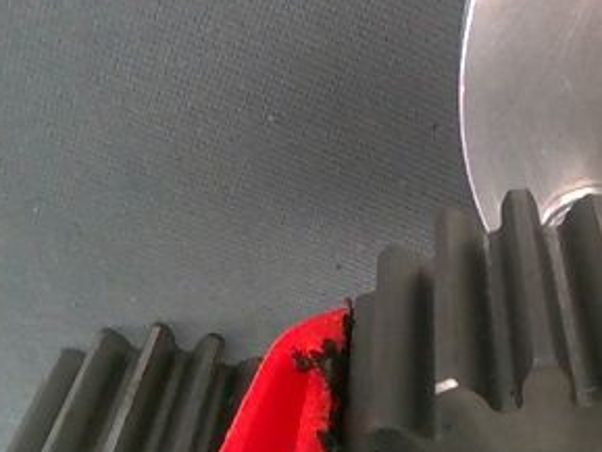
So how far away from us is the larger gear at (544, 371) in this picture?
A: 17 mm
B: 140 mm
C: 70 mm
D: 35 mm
C
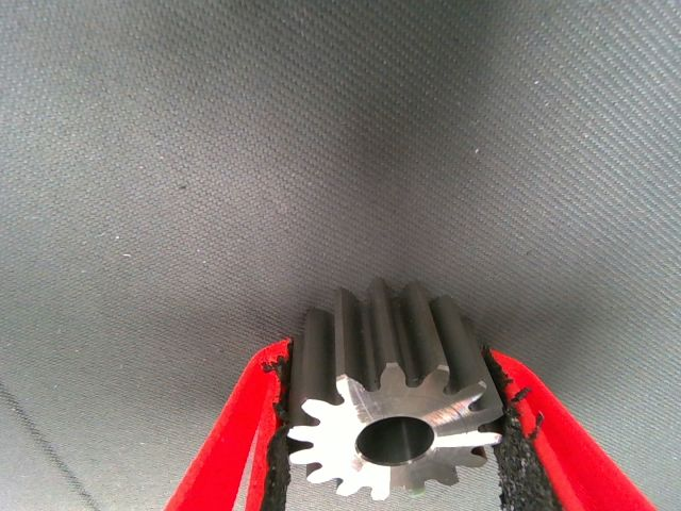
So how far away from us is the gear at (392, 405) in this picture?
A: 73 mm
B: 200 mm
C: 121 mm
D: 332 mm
A
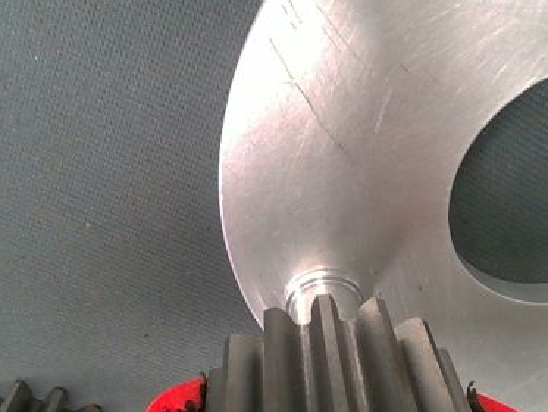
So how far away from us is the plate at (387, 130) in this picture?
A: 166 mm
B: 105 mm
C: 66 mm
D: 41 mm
B
